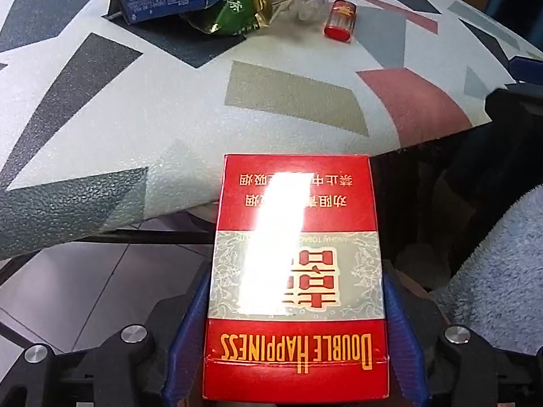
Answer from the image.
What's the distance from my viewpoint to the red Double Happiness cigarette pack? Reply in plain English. Depth: 10.1 cm.
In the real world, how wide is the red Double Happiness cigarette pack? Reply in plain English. 5.4 cm
